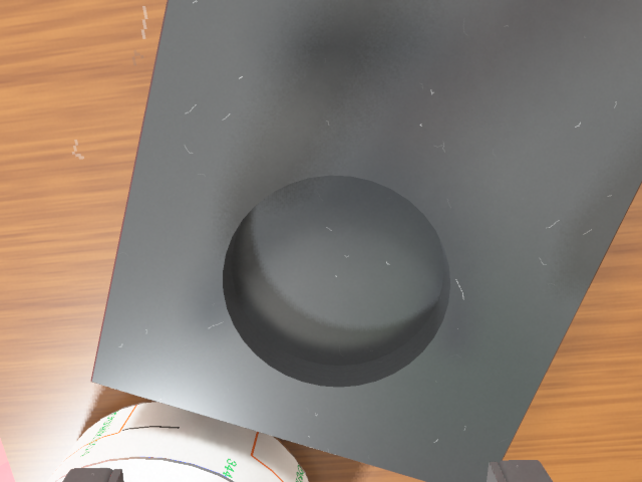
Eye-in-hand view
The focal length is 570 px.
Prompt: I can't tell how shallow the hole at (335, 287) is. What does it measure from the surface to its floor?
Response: 0.01m

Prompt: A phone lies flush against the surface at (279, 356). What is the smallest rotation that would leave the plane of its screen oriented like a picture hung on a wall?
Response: 0 degrees

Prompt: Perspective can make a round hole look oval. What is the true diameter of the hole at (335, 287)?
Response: 0.05m

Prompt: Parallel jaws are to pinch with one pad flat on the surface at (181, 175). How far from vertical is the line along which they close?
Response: 0 degrees

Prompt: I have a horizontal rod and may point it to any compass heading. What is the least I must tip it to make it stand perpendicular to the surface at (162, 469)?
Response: 45 degrees

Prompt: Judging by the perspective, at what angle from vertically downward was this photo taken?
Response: 18 degrees

